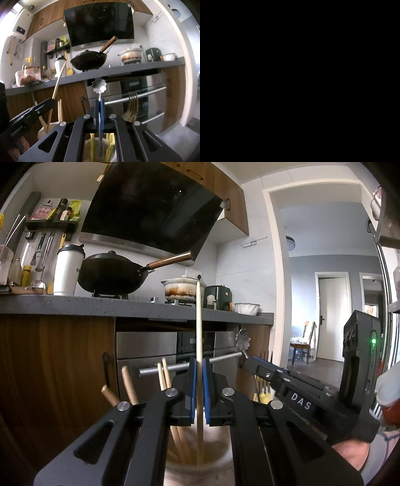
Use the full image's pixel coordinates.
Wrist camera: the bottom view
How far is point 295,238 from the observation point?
242.1cm

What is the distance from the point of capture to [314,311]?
8.870 feet

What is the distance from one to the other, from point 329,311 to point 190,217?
361.6 cm

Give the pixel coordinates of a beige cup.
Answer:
(212, 458)

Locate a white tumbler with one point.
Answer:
(67,269)

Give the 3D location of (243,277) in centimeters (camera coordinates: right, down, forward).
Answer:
(39.1, -41.0, 124.2)

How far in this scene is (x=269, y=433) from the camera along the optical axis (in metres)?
0.057

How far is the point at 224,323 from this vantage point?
77.0 cm

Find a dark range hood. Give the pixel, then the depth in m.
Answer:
[150, 206], 0.713 m

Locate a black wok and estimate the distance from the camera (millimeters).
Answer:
[112, 276], 501 millimeters

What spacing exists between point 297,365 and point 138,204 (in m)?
3.263

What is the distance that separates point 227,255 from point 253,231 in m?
0.354

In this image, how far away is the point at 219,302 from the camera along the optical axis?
47.57 inches

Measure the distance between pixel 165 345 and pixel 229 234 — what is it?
3.954 ft

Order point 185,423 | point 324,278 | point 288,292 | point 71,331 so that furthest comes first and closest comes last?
point 324,278
point 288,292
point 71,331
point 185,423

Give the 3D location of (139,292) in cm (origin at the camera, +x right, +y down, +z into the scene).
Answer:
(-39.1, -22.0, 97.3)

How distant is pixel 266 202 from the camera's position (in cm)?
97.4

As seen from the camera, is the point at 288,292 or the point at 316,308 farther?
the point at 316,308

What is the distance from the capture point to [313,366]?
229.1cm

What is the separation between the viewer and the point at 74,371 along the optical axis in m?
0.283

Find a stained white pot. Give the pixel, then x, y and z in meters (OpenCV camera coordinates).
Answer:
(183, 289), at (-0.079, -0.191, 0.797)

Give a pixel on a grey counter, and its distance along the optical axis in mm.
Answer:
[100, 307], 310 mm

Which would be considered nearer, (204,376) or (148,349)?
(204,376)
